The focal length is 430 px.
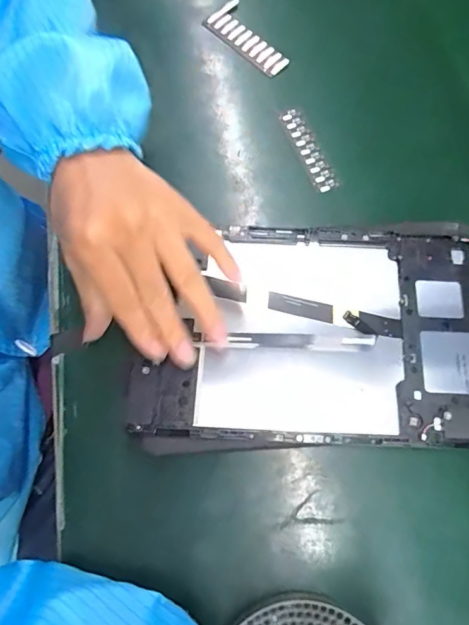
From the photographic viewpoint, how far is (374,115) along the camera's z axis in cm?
78.2

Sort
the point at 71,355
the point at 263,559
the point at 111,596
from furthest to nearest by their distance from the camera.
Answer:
the point at 71,355, the point at 263,559, the point at 111,596

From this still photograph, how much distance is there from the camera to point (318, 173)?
0.36 m

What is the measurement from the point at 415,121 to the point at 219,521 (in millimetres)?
737

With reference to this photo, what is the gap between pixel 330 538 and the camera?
0.890ft

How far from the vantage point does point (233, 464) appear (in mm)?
294

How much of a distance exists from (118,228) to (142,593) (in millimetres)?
203

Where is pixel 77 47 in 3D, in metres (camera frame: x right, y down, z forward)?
(-0.089, -0.152, 0.246)

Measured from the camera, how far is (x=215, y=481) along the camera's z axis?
29.2 centimetres

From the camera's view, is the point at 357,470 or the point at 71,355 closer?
the point at 357,470

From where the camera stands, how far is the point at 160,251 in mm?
251

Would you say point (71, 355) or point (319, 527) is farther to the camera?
point (71, 355)

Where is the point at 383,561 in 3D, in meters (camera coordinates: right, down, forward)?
(0.093, 0.154, 0.263)

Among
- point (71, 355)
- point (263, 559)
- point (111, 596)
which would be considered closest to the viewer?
point (111, 596)

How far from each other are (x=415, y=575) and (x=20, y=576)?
9.77 inches

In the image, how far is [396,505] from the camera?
273 millimetres

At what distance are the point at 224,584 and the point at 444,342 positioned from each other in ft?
0.68

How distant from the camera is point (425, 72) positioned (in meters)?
0.68

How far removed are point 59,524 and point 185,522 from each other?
80mm

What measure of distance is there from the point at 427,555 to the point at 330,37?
821 mm

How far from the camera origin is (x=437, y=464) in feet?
0.91

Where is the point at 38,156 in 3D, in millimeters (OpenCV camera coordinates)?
(-119, -95, 266)

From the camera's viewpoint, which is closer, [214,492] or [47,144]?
[47,144]
